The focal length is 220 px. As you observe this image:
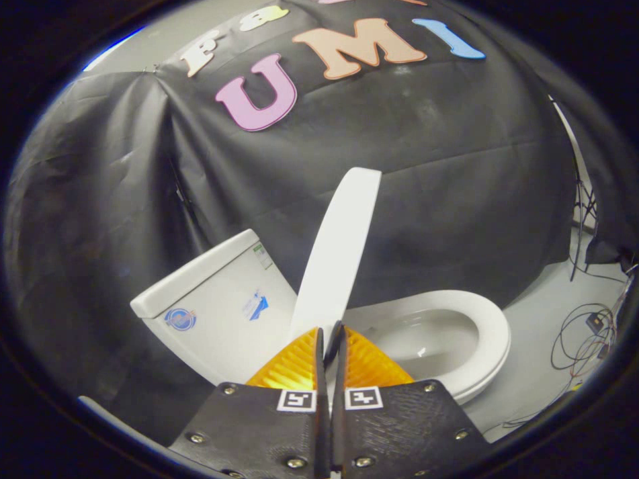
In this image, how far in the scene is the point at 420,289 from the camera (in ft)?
2.323

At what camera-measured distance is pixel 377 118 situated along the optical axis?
54.3 centimetres

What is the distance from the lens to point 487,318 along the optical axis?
276 mm

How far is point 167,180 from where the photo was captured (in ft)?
2.134

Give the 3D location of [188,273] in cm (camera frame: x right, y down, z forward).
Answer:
(-21.6, 6.1, 31.4)

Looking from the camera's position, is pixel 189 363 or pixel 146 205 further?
pixel 146 205

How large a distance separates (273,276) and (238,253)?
116 millimetres

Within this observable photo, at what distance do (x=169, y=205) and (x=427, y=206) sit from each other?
84.9cm

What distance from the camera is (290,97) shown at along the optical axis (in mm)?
589

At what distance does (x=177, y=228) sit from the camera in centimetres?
64.7

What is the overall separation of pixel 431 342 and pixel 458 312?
10.6 cm

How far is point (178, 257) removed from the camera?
2.024 feet

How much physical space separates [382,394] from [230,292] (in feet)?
1.224

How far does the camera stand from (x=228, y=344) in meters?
0.323

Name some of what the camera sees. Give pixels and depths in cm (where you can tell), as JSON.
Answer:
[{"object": "tank", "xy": [217, 299], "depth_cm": 34.7}, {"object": "toilet lid", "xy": [338, 255]}]

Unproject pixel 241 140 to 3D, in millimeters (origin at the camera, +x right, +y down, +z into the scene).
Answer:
(-291, -420, 706)

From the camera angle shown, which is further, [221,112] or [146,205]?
[221,112]

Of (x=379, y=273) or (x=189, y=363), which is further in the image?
(x=379, y=273)
